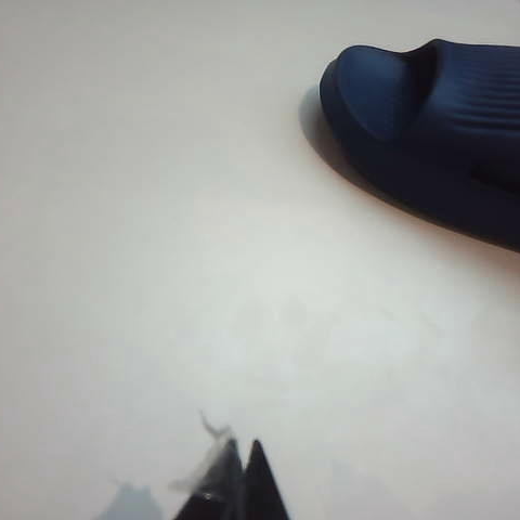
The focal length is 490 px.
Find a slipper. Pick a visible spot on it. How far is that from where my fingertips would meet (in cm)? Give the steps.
Where the fingertips would meet: at (241, 458), depth ≈ 9.5 cm
Slipper: at (496, 142), depth ≈ 23.0 cm
Forward = object depth - fingertip depth = 23.0 - 9.5 = 13.5 cm
Right of the fingertips ≈ 10.6 cm
Down from the fingertips ≈ -9.3 cm
Distance = √(forward² + right² + down²) = √(13.5² + 10.6² + (-9.3)²) = 19.5 cm
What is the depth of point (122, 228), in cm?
21.9
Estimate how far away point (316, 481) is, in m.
0.16
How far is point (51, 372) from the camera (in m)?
0.17
